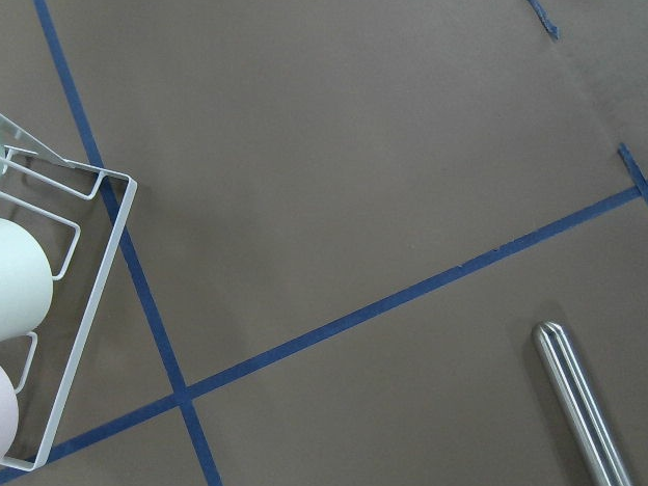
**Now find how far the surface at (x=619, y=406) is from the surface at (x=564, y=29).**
0.314 meters

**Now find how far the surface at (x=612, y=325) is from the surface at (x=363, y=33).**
0.312 meters

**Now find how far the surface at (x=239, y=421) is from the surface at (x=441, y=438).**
0.149 meters

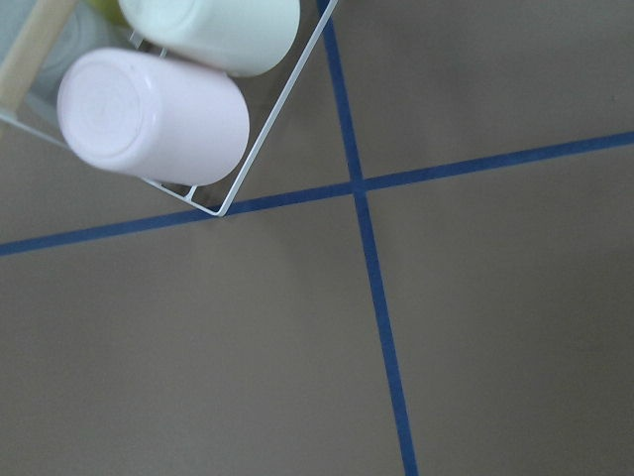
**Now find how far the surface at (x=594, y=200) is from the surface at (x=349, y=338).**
0.214 meters

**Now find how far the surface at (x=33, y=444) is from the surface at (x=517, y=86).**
0.478 meters

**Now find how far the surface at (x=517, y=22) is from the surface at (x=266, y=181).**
0.233 meters

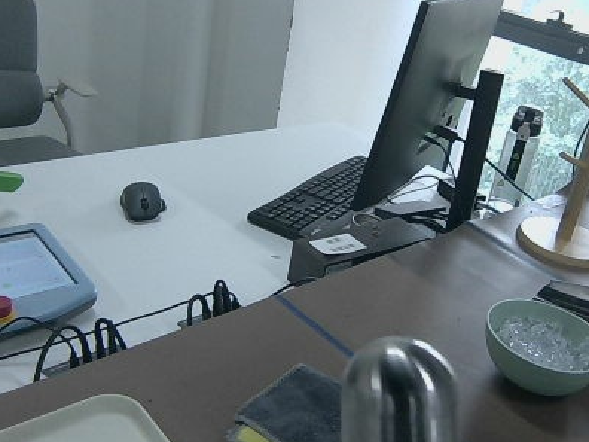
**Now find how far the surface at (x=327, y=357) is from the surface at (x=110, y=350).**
0.236 meters

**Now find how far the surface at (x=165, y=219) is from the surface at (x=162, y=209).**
0.029 meters

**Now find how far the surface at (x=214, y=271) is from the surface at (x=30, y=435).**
0.491 meters

